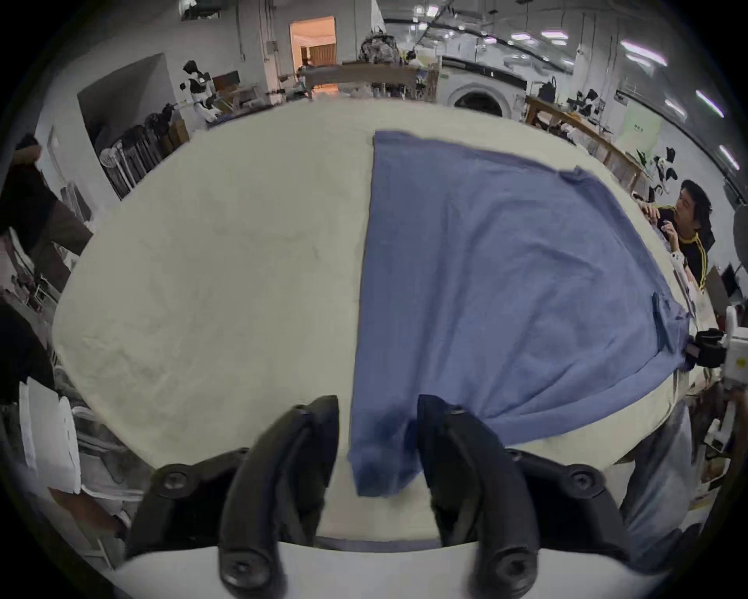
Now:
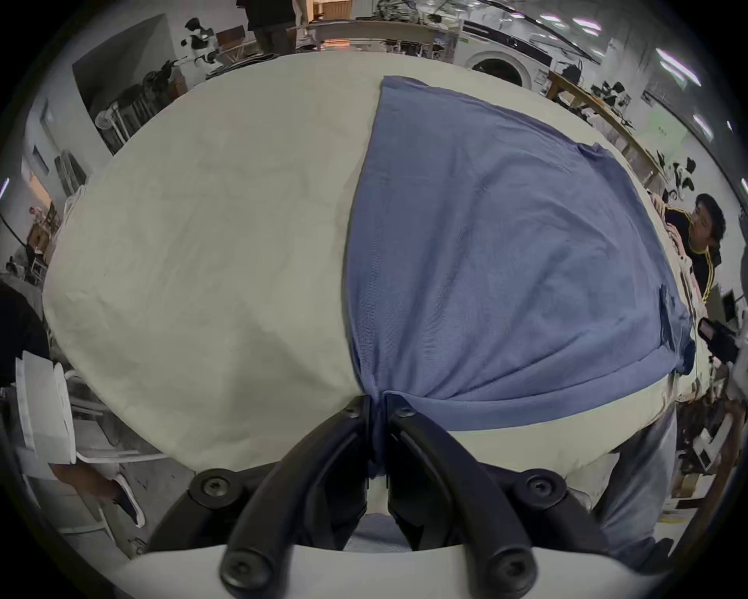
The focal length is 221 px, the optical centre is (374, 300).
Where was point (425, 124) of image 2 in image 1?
[417, 180]
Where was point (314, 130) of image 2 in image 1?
[316, 192]
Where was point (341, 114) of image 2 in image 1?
[339, 173]
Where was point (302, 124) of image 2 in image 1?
[304, 184]
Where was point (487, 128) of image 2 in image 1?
[474, 175]
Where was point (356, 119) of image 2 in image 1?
[354, 179]
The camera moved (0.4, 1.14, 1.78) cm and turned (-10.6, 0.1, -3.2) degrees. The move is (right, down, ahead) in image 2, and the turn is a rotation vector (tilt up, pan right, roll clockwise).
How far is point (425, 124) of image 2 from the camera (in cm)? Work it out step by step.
Same point in image 1: (417, 180)
Lens distortion: too large to triangulate
Depth ≈ 19.7 cm
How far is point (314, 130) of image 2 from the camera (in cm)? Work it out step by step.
Same point in image 1: (316, 192)
Lens distortion: too large to triangulate
Depth ≈ 18.1 cm
